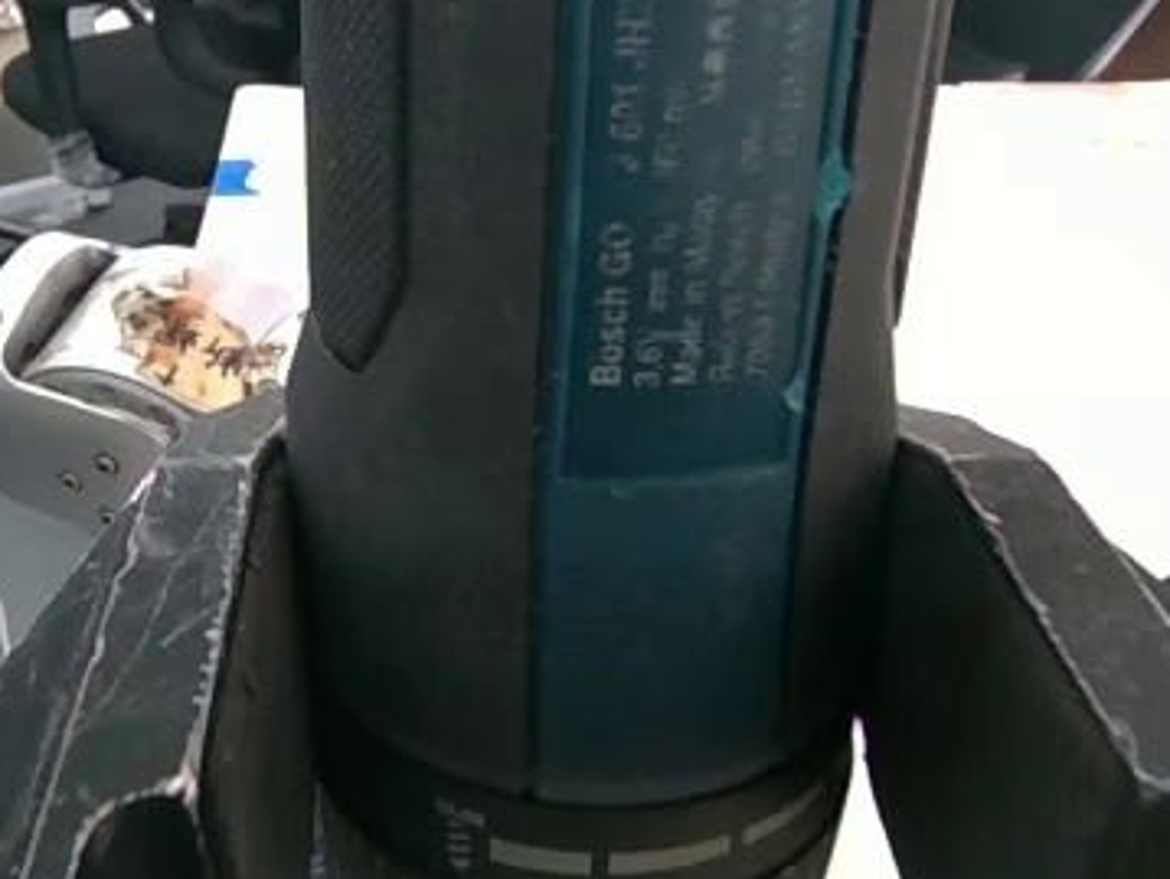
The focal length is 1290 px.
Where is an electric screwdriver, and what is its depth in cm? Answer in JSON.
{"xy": [622, 96], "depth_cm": 6.1}
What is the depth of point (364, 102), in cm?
6.5
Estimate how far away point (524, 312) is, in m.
0.064
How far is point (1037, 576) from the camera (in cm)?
6.6
